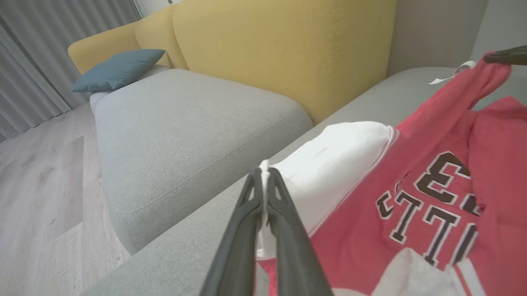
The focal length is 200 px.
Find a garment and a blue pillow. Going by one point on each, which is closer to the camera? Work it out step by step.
Garment: pixel (436, 204), depth ≈ 20.6 cm
Blue pillow: pixel (117, 72), depth ≈ 116.9 cm
Comparison: 20.6 < 116.9
Closer: garment
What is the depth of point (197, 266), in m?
0.229
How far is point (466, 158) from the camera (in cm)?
23.6
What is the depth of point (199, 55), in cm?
105.6
